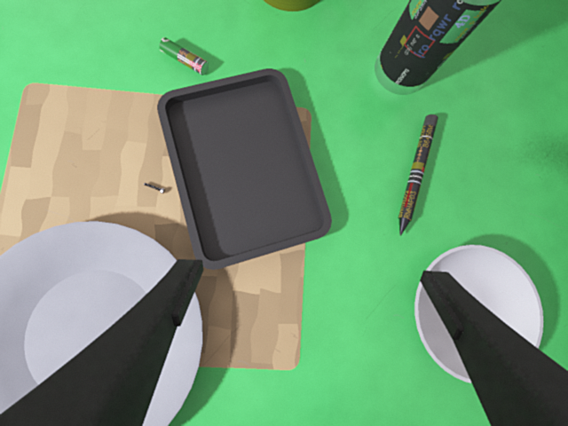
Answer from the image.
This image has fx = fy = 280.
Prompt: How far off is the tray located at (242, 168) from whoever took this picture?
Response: About 11.1 inches.

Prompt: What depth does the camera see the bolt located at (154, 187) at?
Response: About 10.7 inches.

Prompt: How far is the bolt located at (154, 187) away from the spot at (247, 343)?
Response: About 6.7 inches.

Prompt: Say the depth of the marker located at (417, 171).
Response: About 11.2 inches.

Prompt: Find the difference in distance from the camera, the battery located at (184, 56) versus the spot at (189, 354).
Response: About 1.8 inches.

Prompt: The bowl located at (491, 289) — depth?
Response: About 11.0 inches.

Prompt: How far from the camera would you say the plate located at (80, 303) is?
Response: About 9.9 inches.

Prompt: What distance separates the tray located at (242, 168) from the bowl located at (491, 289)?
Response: About 10.8 inches.

